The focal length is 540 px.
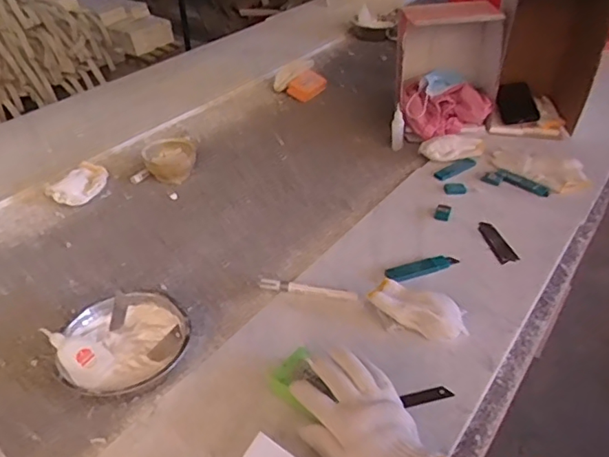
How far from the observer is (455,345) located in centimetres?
70.7

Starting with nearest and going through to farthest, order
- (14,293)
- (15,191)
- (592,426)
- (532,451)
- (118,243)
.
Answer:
(14,293), (118,243), (15,191), (532,451), (592,426)

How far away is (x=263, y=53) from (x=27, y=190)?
877 mm

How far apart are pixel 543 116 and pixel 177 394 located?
3.221 ft

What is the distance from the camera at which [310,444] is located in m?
0.56

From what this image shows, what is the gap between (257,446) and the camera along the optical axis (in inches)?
20.22

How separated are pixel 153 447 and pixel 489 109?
94.3 cm

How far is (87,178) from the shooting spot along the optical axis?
992 mm

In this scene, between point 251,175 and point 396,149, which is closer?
point 251,175

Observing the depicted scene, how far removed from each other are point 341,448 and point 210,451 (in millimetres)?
145

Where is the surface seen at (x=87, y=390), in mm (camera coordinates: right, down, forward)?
(-242, 181, 604)

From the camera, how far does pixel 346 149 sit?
1.13 m

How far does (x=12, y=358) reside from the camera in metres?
0.70

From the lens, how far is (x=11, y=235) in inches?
35.69

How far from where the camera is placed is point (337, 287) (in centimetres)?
81.1

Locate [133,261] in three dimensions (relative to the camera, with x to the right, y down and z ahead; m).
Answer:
(-0.267, 0.051, 0.849)

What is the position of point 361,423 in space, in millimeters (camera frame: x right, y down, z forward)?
(58, 199, 554)

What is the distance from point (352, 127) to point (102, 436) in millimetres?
811

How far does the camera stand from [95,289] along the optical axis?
79.9 centimetres

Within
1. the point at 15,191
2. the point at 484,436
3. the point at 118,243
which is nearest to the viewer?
the point at 484,436

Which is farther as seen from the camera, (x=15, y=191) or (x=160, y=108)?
(x=160, y=108)

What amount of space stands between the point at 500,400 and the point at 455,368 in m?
0.06

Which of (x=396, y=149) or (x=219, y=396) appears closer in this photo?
(x=219, y=396)
